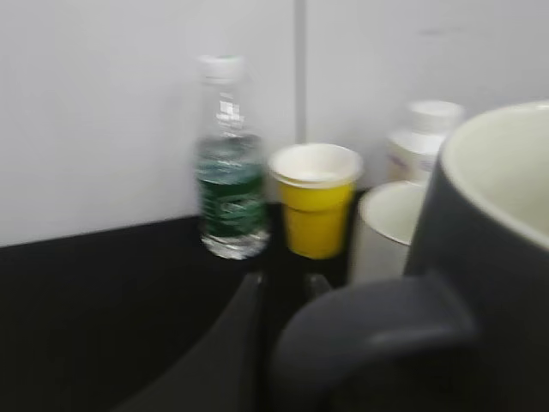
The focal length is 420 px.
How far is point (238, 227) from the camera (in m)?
0.351
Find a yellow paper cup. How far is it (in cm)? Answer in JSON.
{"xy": [321, 214], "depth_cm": 33.3}
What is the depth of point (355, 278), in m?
0.273
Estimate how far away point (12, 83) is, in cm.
33.9
